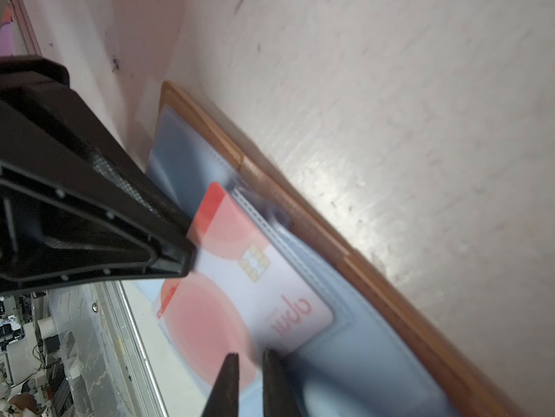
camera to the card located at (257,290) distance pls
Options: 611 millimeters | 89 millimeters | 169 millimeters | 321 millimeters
89 millimeters
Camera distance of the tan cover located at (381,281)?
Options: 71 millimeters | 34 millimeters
71 millimeters
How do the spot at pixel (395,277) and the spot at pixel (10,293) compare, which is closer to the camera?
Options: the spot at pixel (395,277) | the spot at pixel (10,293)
the spot at pixel (395,277)
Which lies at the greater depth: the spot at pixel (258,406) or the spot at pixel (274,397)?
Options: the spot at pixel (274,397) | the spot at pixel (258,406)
the spot at pixel (258,406)
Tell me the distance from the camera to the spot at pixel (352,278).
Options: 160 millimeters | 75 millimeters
75 millimeters
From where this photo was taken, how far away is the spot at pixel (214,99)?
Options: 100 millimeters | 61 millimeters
100 millimeters
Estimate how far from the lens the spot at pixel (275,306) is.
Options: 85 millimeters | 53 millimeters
85 millimeters
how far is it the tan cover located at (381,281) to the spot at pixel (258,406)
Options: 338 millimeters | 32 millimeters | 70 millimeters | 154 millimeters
70 millimeters
